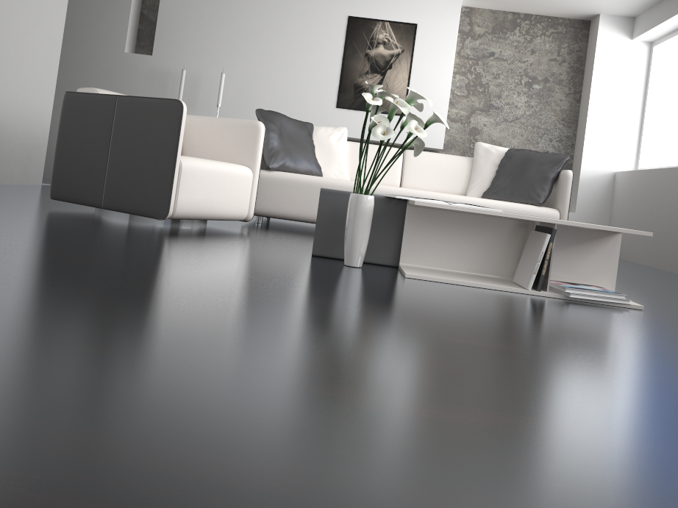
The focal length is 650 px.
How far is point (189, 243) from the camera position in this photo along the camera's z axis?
2.81 m

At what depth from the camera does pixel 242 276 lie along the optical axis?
2.13 m

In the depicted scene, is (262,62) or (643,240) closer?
(643,240)

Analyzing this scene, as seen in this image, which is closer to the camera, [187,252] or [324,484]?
[324,484]

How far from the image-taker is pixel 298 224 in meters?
5.02

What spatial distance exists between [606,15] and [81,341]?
687 cm

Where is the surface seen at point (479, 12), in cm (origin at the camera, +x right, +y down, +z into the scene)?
(156, -266, 691)

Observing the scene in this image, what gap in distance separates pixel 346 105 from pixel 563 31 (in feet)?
8.31

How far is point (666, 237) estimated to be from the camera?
18.1 ft

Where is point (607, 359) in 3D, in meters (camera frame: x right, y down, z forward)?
(0.65, 0.25, 1.63)

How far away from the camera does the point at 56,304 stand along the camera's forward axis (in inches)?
55.1

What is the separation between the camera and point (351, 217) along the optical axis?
2755mm

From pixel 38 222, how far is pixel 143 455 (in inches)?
93.4

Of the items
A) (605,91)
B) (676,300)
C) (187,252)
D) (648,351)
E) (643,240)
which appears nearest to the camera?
(648,351)

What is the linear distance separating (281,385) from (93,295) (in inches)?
26.6

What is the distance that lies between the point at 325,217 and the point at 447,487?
7.30 ft

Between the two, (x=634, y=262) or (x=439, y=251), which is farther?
(x=634, y=262)

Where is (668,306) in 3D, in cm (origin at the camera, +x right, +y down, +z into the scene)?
(144, 23, 292)

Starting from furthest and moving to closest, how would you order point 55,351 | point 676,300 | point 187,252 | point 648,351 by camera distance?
1. point 676,300
2. point 187,252
3. point 648,351
4. point 55,351

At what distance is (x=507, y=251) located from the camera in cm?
294

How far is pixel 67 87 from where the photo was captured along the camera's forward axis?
6907mm

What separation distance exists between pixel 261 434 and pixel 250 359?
1.10ft

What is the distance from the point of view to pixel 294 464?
2.61 feet
